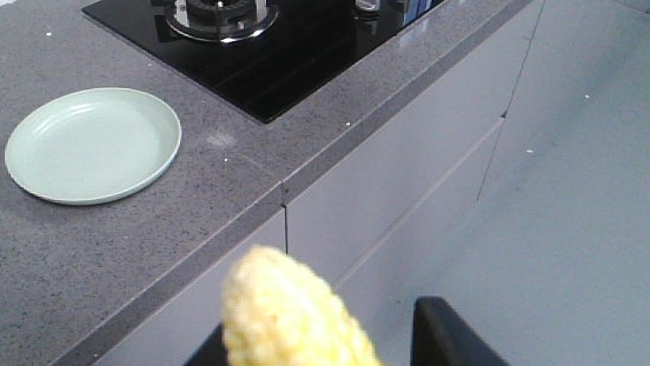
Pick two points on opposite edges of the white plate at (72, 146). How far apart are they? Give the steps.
True size ≈ 19.5 cm
Endpoints: (6, 146), (178, 146)
Apparent size = 178 − 6 = 172 px
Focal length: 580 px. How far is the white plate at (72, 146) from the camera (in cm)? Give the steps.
Depth = focal length × true size ÷ apparent size = 580 × 19.5 ÷ 172 = 65.8 cm
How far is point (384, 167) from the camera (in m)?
0.949
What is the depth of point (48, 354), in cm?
53.7
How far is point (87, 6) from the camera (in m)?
0.937
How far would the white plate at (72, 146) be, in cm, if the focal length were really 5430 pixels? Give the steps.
Depth = focal length × true size ÷ apparent size = 5430 × 19.5 ÷ 172 = 615.6 cm
